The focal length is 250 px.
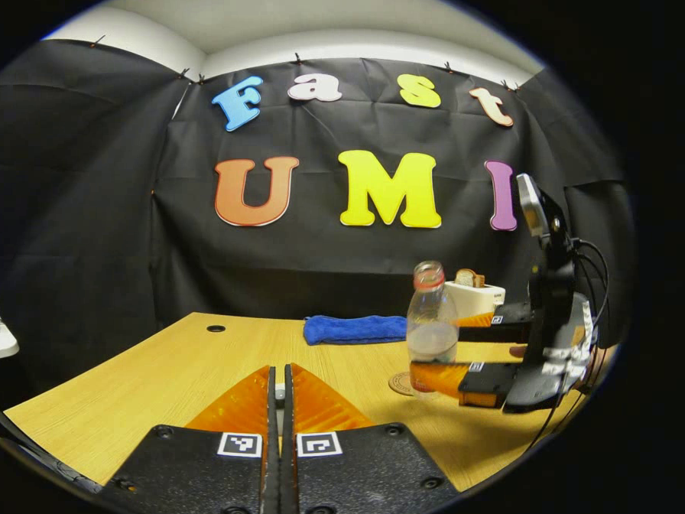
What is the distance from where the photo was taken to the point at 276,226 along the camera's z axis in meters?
0.754

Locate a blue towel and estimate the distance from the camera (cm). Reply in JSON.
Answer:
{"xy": [352, 329], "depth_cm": 61.1}

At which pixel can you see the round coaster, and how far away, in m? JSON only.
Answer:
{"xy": [402, 383], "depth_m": 0.366}

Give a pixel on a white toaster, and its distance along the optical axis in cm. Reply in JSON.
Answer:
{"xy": [472, 297], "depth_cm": 58.9}

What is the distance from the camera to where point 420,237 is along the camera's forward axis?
75.9 centimetres

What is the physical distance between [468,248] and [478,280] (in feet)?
0.554

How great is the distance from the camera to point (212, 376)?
12.48 inches

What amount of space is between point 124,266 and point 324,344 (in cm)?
73.2

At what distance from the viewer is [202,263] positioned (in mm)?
731

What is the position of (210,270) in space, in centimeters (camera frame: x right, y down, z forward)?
(-44.3, 5.0, 73.0)

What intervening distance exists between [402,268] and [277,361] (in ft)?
1.612

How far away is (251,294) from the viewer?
0.740m

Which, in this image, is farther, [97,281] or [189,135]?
[189,135]

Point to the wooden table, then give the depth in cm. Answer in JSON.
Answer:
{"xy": [163, 385], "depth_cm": 24.6}

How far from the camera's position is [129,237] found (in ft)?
1.983

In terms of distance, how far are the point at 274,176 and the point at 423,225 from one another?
1.741 feet

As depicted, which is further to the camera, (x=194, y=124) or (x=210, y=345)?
(x=194, y=124)

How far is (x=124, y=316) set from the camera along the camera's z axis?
0.557 m

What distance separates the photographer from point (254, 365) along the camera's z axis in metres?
0.393

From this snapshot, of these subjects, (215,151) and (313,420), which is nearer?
(313,420)

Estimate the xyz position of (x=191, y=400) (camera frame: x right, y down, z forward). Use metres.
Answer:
(-0.198, 0.234, 0.234)
